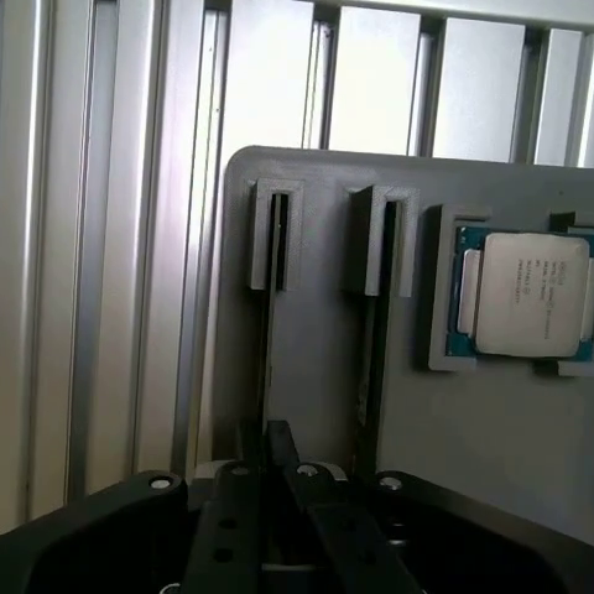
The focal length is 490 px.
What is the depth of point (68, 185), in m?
0.176
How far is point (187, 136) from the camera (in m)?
0.177
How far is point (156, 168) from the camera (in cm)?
17.7
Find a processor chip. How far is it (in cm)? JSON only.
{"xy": [533, 272], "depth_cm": 16.7}
